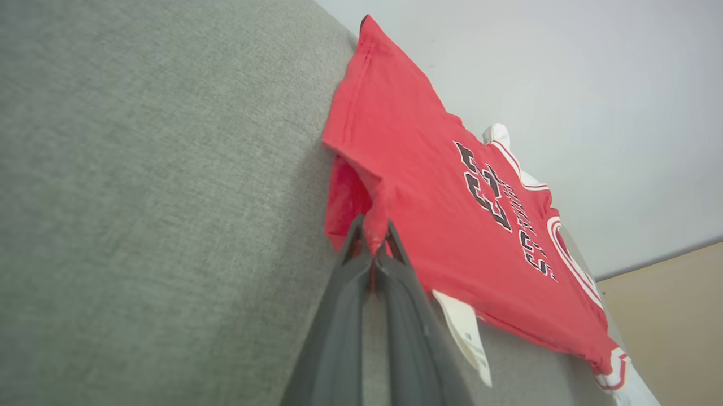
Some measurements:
Operator: If I'm looking through this camera, how far away is the surface at (319, 246)? [inches]
Robot: 5.2 inches
Operator: Roughly how far is the surface at (527, 290) from the surface at (617, 155) in the actual scene? [inches]
Robot: 28.4 inches
Operator: Quick one: the surface at (100, 208) or the surface at (527, 290), which is farther out from the camera?
Robot: the surface at (527, 290)
Operator: Does the surface at (230, 390) or the surface at (617, 155) sit farther from the camera?
Robot: the surface at (617, 155)
Operator: how far is it the surface at (474, 254) to the surface at (230, 390)
[inches]
Robot: 6.9 inches
Operator: camera to the surface at (555, 132) distance pls
[inches]
Robot: 25.2 inches
